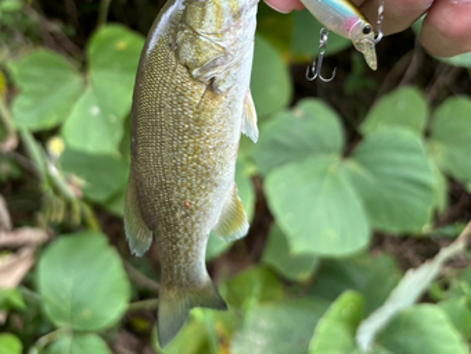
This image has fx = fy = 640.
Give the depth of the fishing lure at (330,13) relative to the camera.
I'd say 173mm.
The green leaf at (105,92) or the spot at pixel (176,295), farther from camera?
That's the green leaf at (105,92).
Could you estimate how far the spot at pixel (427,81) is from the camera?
Roughly 434mm.
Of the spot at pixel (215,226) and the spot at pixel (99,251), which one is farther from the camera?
The spot at pixel (99,251) is deeper.
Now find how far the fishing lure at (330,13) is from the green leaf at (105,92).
About 151mm.
